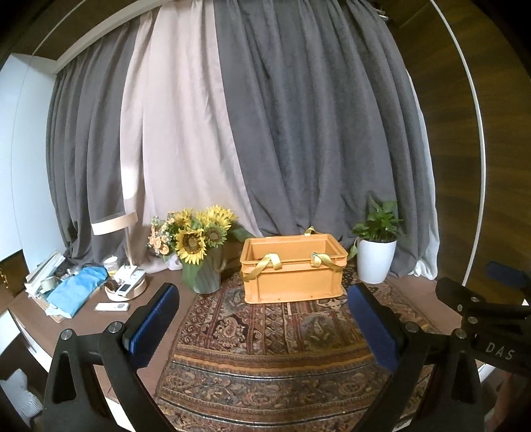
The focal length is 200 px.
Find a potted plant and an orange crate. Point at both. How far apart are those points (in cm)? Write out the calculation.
Potted plant: pixel (377, 260), depth ~ 56.1 cm
Orange crate: pixel (294, 271), depth ~ 53.1 cm
Gap across the image ~ 27.3 cm
Depth gap = 56.1 - 53.1 = 3.0 cm
Distance = sqrt(gap across the image**2 + depth gap**2) = sqrt(27.3**2 + 3.0**2) = 27.5 cm
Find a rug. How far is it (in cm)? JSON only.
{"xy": [266, 335], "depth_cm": 43.6}
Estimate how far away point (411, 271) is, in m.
0.592
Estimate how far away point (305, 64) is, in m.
0.540
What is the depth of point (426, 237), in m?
0.536
